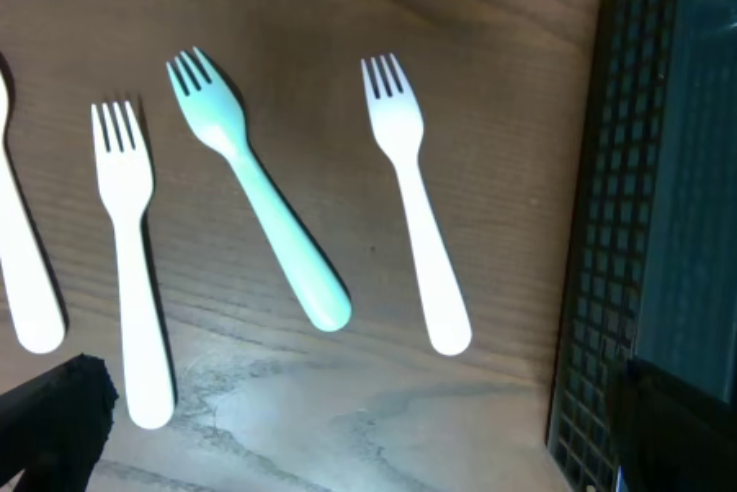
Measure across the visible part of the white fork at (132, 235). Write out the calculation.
Actual size: about 16.3 cm
Opposite edges: (115, 103), (158, 427)
Apparent size = sqrt((158 - 115)^2 + (427 - 103)^2) = 327 px
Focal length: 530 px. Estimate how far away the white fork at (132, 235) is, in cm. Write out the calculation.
Distance from the camera = focal length * actual size / apparent size = 530 * 16.3 / 327 = 26.4 cm
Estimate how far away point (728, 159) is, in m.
0.289
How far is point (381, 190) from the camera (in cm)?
27.6
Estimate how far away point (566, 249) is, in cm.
28.6
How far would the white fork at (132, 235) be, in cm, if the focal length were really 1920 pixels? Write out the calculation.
Distance from the camera = focal length * actual size / apparent size = 1920 * 16.3 / 327 = 95.7 cm
